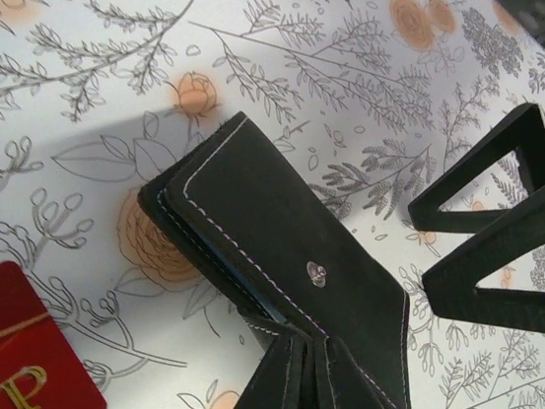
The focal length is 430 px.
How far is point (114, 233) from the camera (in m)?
0.141
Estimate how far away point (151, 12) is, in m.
0.170
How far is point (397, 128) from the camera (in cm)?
24.1
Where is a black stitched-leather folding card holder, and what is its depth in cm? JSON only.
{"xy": [231, 202], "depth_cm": 12.0}
